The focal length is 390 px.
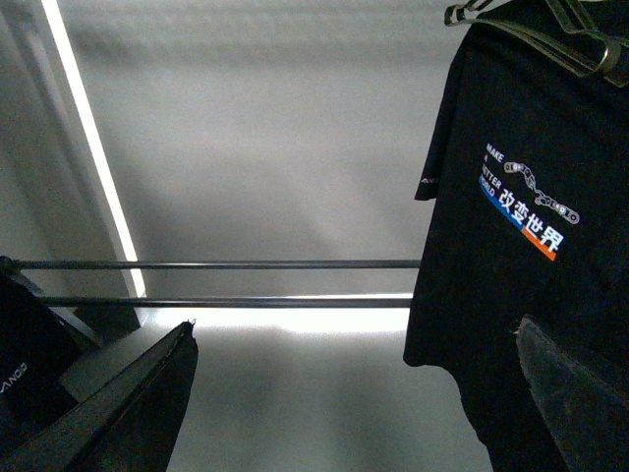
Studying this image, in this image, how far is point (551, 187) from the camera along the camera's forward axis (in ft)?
1.66

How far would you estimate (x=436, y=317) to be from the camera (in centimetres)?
85.0

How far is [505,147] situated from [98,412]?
0.63 metres

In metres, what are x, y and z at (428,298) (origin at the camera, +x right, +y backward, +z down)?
(0.242, -0.839, 0.124)

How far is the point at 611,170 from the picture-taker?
40.0 centimetres

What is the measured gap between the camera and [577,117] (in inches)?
16.79

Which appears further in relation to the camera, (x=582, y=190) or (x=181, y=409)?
(x=582, y=190)

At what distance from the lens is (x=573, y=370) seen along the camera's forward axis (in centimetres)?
8.0

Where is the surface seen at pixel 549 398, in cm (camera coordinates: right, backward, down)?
(5.3, -8.7, 3.5)

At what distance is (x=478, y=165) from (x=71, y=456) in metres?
0.71

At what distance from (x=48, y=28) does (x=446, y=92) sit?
125.5cm

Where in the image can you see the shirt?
(511,325)

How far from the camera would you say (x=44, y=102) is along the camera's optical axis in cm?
133.3

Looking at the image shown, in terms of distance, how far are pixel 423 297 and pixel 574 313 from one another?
0.40 meters

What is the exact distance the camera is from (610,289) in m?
0.40

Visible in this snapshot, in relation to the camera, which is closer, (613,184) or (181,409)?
(181,409)

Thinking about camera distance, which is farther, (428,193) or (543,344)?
(428,193)

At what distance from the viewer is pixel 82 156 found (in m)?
1.44
